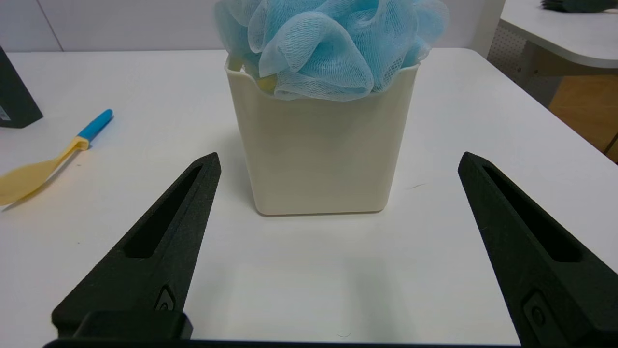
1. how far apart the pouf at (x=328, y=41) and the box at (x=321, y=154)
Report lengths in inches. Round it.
3 in.
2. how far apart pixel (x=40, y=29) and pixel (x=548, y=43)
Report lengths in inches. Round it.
40 in.
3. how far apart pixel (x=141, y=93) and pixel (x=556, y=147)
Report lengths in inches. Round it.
21 in.
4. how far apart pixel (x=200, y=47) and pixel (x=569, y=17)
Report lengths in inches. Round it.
35 in.
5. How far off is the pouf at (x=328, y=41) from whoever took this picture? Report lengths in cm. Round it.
15 cm.
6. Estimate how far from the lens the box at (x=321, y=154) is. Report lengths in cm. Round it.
21 cm.
